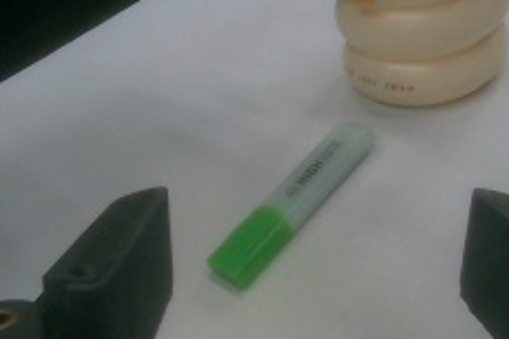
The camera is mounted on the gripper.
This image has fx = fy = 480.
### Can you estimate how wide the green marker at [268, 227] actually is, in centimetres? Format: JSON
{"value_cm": 2.2}

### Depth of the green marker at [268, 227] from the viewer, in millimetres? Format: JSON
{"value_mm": 235}

